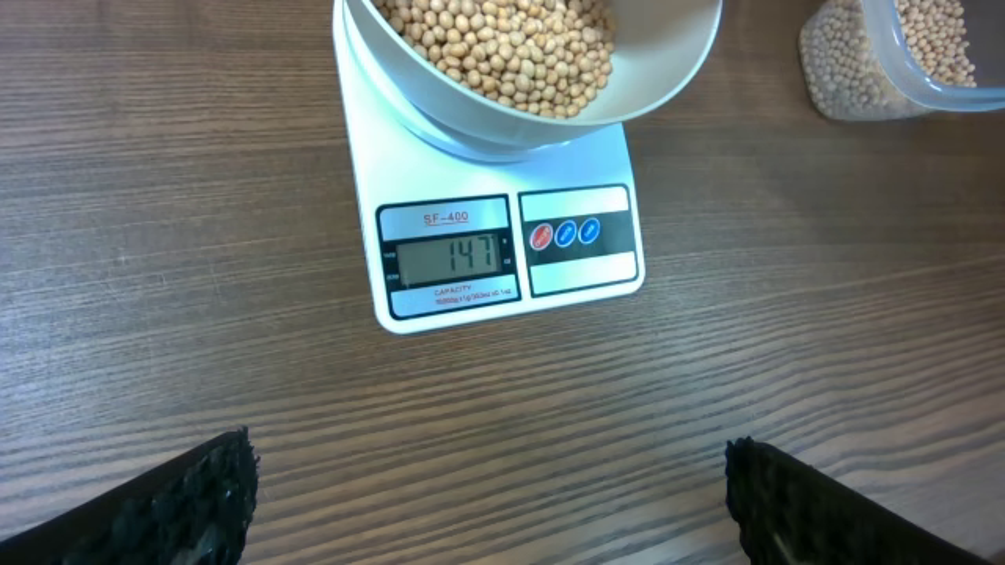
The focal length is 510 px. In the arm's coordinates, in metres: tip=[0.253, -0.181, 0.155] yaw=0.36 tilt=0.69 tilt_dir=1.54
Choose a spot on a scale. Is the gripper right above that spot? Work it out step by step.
Scale: pixel (500, 225)
Going straight down, the gripper lands at: (399, 405)
Error right in the image ≈ 0.045 m
Error up in the image ≈ 0.091 m
Image right, in the arm's axes = (cos(yaw), sin(yaw)) = (cos(0.36), sin(0.36)) = (0.936, 0.352)
Image up, in the arm's axes = (-sin(yaw), cos(yaw)) = (-0.352, 0.936)
Move = error right · image right + error up · image up = 0.045 · (0.936, 0.352) + 0.091 · (-0.352, 0.936) = (0.010, 0.101) m
Target = tip + move = (0.253, -0.181) + (0.010, 0.101) = (0.263, -0.080) m
Length of the move = √(0.010² + 0.101²) = 0.101 m
Lined up (within 0.02 m)? 0.101 ≥ 0.02, so no
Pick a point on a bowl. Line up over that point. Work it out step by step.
Bowl: pixel (665, 38)
Going straight down, the gripper lands at: (399, 405)
Error right in the image ≈ 0.107 m
Error up in the image ≈ 0.173 m
Image right, in the arm's axes = (cos(yaw), sin(yaw)) = (cos(0.36), sin(0.36)) = (0.936, 0.352)
Image up, in the arm's axes = (-sin(yaw), cos(yaw)) = (-0.352, 0.936)
Move = error right · image right + error up · image up = 0.107 · (0.936, 0.352) + 0.173 · (-0.352, 0.936) = (0.039, 0.200) m
Target = tip + move = (0.253, -0.181) + (0.039, 0.200) = (0.292, 0.019) m
Length of the move = √(0.039² + 0.200²) = 0.204 m
Lined up before moving (within 0.02 m)? 0.204 ≥ 0.02, so no
